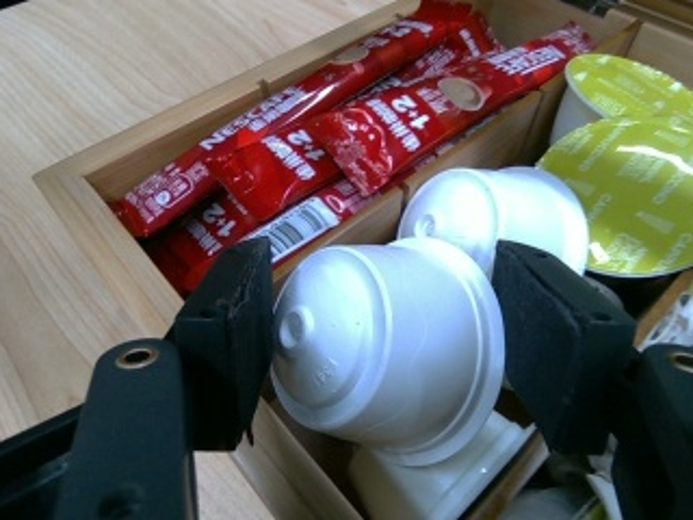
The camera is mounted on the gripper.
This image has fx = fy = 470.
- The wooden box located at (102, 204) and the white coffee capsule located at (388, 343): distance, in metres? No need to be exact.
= 0.10
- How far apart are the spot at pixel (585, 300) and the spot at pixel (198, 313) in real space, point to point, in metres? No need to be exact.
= 0.06
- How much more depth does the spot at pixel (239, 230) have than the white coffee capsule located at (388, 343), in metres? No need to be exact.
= 0.08
